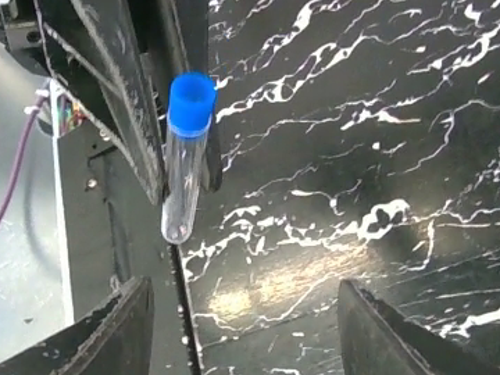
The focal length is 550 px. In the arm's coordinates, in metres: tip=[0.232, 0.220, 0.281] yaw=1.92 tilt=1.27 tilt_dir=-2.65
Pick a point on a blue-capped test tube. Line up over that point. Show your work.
Blue-capped test tube: pixel (192, 96)
Going straight down, the gripper lands at: (411, 372)
Gap right in the picture ≈ -0.006 m
Gap up in the picture ≈ 0.051 m
Picture right, in the arm's axes = (cos(yaw), sin(yaw)) = (cos(1.92), sin(1.92)) = (-0.342, 0.940)
Picture up, in the arm's axes = (-sin(yaw), cos(yaw)) = (-0.940, -0.342)
Move = gap right × picture right + gap up × picture up = -0.006 × (-0.342, 0.940) + 0.051 × (-0.940, -0.342) = (-0.046, -0.023) m
Target = tip + move = (0.232, 0.220) + (-0.046, -0.023) = (0.186, 0.197) m
Length of the move = √((-0.046)² + (-0.023)²) = 0.051 m
Lined up already (within 0.02 m)? 0.051 ≥ 0.02, so no
